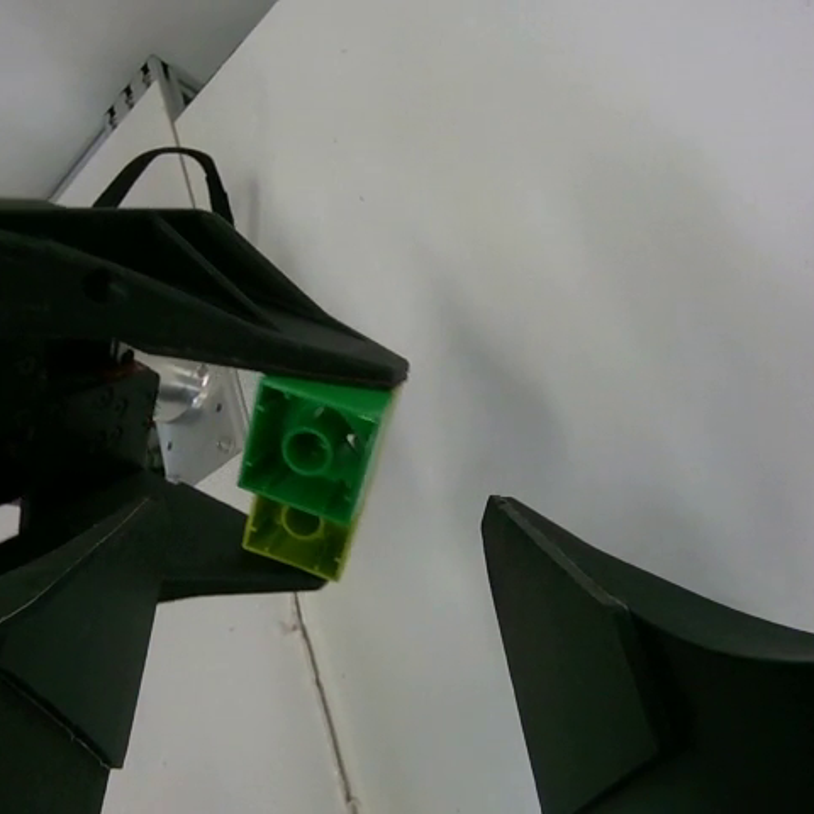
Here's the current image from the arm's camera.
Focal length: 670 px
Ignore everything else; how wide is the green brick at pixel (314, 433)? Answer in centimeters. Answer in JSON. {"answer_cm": 3.2}
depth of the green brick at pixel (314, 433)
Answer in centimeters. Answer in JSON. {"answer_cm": 16.8}
